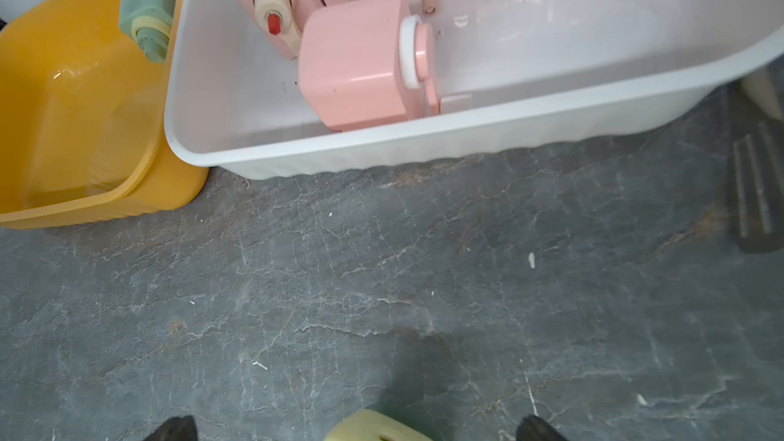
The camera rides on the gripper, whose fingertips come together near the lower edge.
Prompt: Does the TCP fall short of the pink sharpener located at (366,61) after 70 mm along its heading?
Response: yes

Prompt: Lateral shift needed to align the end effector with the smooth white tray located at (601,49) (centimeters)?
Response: right: 15.3 cm

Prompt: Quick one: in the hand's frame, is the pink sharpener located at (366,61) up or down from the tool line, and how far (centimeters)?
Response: up: 9.0 cm

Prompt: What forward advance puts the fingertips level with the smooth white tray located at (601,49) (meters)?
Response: 0.176 m

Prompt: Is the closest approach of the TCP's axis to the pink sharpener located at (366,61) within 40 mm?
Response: no

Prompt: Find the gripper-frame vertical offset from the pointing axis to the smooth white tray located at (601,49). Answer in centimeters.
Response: up: 9.7 cm

